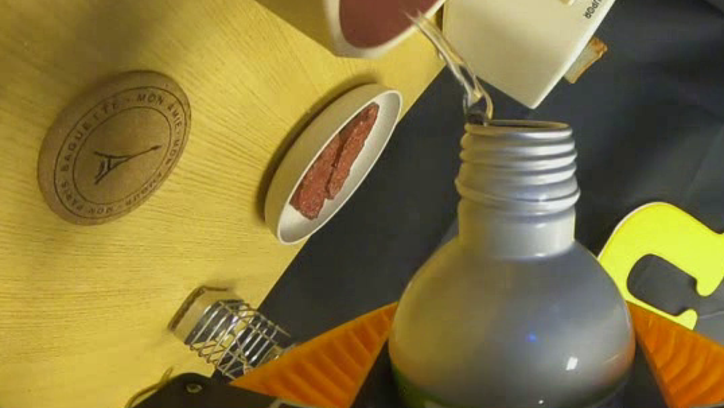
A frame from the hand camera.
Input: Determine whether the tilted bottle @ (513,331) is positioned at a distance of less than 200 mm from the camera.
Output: yes
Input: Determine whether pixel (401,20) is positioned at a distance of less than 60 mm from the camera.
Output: no
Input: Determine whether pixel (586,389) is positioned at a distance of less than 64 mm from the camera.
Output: no
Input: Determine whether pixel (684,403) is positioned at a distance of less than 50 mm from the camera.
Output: no
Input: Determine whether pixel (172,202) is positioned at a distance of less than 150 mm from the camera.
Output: no
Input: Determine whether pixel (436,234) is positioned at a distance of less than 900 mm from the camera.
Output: yes
